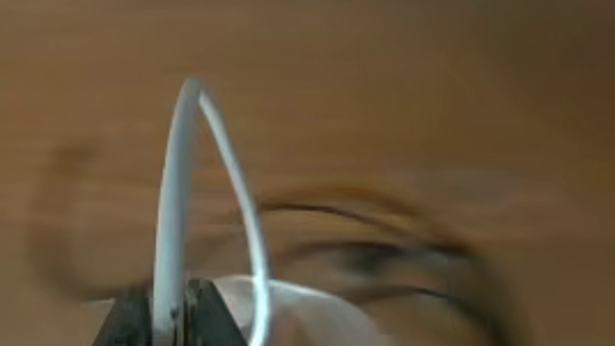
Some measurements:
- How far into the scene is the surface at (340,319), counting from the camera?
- It's roughly 54.5 cm from the lens.
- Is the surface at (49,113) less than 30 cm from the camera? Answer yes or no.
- No
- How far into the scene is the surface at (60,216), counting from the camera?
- The depth is 56.5 cm.
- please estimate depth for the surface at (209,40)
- Depth: 60.6 cm.
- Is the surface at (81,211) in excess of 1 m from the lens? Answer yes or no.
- No
